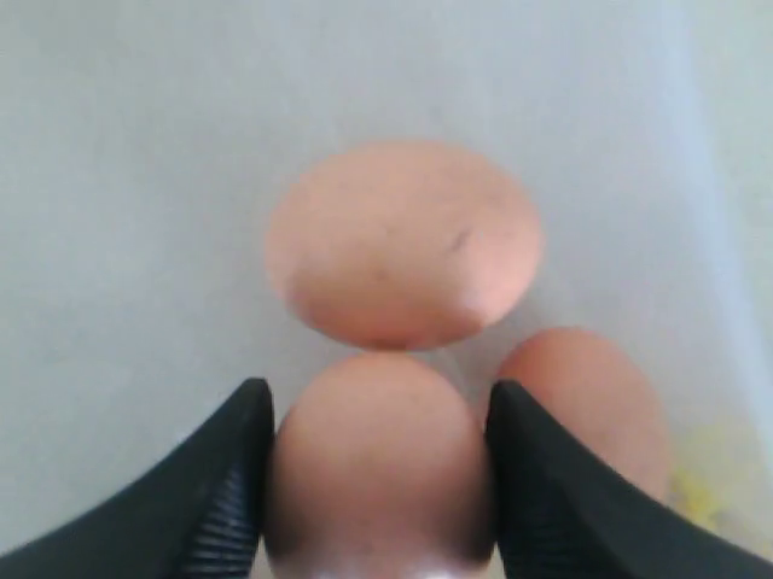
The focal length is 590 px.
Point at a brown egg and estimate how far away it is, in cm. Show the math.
Pixel: (382, 487)
Endpoints: (271, 465), (488, 465)
Span in the image = 488 - 271 = 217 px
Actual span ~ 3.5 cm
Depth = focal length * actual span / span in the image = 590 * 3.5 / 217 = 9.5 cm
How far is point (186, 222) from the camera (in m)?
0.142
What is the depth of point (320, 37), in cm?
13.9
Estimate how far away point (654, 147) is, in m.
0.167
